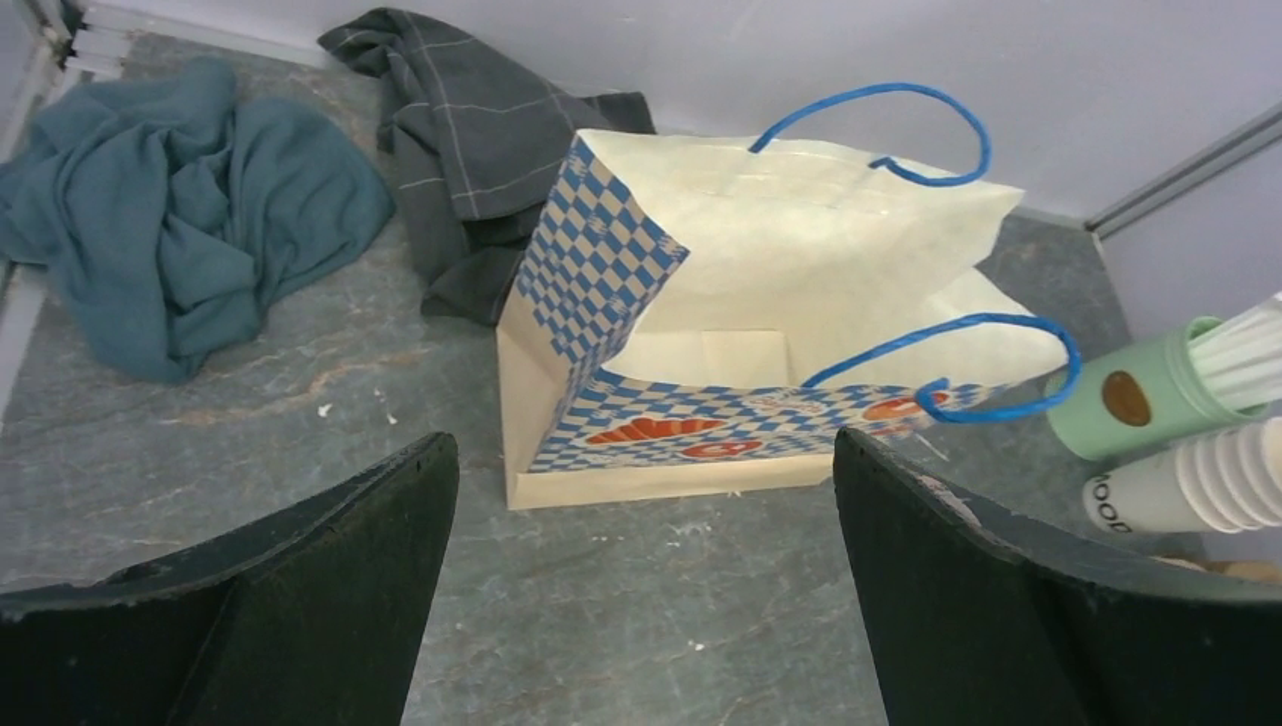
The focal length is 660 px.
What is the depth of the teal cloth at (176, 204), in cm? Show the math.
Physical size ≈ 20.7 cm
Edge pixels: (68, 307), (287, 101)
Size in the image = √((287 - 68)² + (307 - 101)²) = 301 px
Depth = focal length · physical size / size in the image = 660 · 20.7 / 301 = 45.4 cm
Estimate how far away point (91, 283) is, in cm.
41.1
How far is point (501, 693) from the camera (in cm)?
44.7
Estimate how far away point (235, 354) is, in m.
0.469
